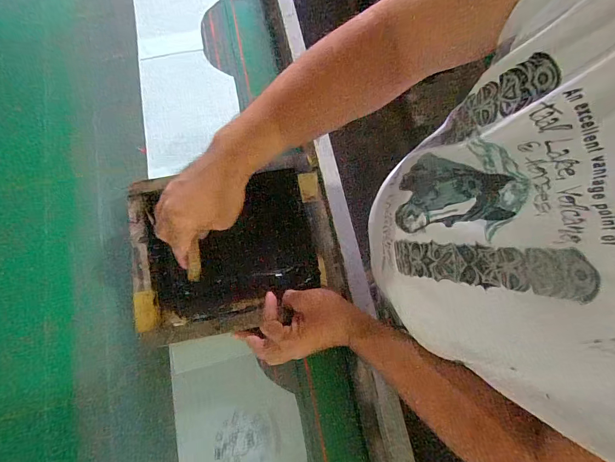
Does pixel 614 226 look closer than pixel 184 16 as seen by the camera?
Yes

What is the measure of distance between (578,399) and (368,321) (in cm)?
22.2

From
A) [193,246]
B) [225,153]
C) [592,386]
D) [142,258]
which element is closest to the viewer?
[592,386]

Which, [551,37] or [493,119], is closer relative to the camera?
[551,37]

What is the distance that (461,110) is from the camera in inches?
12.77

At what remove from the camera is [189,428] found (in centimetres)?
47.9

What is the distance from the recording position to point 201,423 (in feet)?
1.586

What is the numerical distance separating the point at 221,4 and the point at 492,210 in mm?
687

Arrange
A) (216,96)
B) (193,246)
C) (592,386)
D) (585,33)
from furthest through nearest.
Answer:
(216,96), (193,246), (592,386), (585,33)

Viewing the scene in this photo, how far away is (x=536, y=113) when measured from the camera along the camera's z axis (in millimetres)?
233

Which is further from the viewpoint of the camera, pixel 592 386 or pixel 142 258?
pixel 142 258

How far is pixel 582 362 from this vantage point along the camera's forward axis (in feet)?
0.779

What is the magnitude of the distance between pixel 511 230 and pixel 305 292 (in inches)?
10.49

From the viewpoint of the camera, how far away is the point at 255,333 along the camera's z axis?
1.586ft

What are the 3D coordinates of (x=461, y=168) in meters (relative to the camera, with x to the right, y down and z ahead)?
(0.145, -0.059, 0.329)

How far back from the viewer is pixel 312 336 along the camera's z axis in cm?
44.1

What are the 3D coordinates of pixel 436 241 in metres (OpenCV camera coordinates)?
(0.127, 0.011, 0.344)

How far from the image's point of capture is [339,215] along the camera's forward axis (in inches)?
23.31

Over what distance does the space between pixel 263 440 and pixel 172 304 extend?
9.09 inches

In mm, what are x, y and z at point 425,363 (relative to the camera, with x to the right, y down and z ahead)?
(139, 156, 412)

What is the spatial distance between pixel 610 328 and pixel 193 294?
0.479 m

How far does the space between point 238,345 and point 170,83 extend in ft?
1.561

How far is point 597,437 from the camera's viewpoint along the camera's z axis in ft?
0.836
